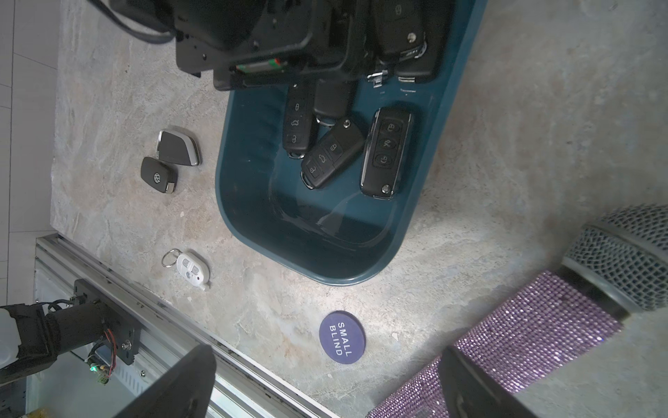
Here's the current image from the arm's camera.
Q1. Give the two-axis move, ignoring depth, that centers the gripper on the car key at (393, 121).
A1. 5.3 centimeters right and 6.9 centimeters up should do it.

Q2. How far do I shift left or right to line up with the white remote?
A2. 18.1 centimeters left, approximately.

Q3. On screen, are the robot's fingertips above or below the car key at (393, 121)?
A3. In the camera image, the robot's fingertips are below the car key at (393, 121).

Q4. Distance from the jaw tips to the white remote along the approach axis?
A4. 18.9 centimeters more.

